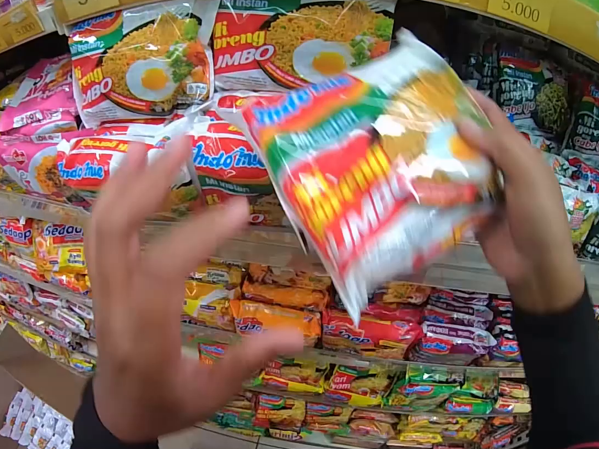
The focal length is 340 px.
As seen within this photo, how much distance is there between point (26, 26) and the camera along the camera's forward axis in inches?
7.94

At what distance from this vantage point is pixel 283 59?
240 millimetres

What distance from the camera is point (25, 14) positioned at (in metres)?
0.186

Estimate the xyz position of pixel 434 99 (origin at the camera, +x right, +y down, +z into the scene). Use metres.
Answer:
(0.080, -0.072, 0.177)

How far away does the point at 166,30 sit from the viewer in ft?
0.707

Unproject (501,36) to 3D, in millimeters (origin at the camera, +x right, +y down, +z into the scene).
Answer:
(256, -231, 313)

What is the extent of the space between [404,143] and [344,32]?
0.393 ft

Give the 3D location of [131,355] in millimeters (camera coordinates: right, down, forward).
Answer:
(-62, 49, 109)

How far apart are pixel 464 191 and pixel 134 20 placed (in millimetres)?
267

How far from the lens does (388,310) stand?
451 mm

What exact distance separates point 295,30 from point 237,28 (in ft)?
0.150

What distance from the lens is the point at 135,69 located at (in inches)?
9.15

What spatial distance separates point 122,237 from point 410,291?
39.9 centimetres

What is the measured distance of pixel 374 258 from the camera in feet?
0.491

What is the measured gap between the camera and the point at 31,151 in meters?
0.274

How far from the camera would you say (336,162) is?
0.539ft
